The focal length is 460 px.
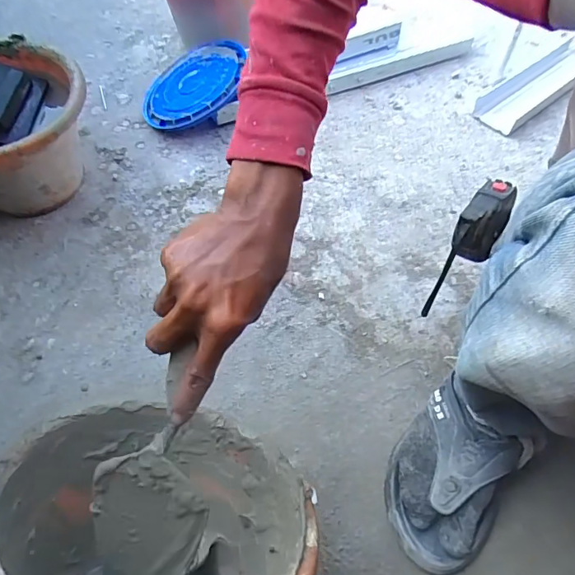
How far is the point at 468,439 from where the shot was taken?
0.47m

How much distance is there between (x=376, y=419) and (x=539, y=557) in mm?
207

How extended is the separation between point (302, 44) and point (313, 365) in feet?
1.23

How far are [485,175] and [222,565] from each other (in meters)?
0.68

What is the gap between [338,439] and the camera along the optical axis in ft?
1.75

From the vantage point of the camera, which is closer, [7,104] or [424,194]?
[7,104]

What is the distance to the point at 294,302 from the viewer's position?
63.1cm

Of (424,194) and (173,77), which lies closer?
(424,194)

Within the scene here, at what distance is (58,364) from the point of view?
1.886 feet

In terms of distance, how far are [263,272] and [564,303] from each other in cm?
18.4

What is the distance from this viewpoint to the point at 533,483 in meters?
0.49

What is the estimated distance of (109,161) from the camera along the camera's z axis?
0.78 m

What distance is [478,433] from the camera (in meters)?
0.47

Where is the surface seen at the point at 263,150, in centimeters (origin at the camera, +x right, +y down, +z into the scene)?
(-1.7, -9.3, 32.0)

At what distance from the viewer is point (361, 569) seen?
46.0cm

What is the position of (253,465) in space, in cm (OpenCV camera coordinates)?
(-3.3, 17.0, 42.8)

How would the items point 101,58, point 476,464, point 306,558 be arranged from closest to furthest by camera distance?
point 306,558, point 476,464, point 101,58

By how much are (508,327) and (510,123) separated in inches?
30.16

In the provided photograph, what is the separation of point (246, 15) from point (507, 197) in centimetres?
60.8

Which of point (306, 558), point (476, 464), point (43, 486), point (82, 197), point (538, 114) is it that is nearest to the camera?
point (306, 558)

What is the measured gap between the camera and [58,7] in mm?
1033

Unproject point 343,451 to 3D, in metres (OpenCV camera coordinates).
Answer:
(0.064, 0.191, 0.526)

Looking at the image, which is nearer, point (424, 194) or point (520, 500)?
point (520, 500)
